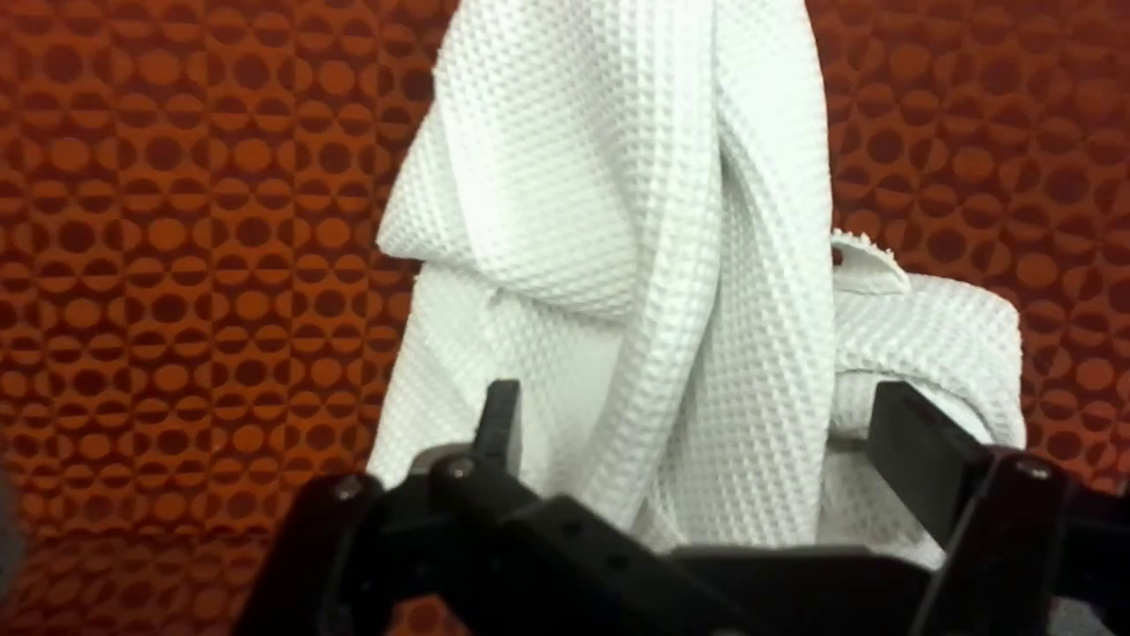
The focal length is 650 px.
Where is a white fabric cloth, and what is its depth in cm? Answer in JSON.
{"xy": [610, 206], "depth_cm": 20.4}
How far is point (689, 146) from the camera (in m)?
0.17
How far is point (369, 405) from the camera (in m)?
0.28
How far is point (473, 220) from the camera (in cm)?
21.8
